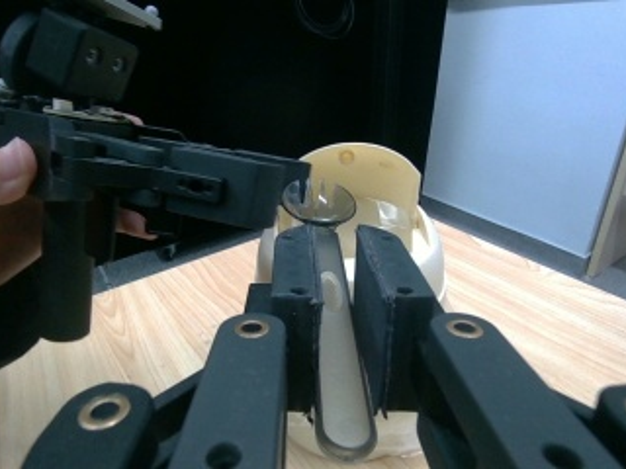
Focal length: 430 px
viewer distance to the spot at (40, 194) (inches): 6.1
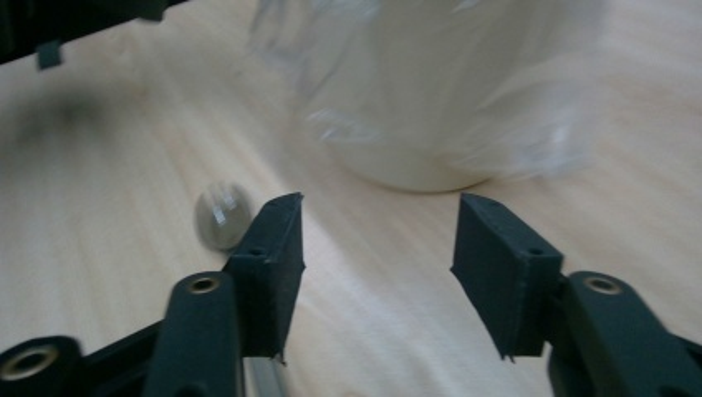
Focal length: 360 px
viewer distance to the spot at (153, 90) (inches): 11.5
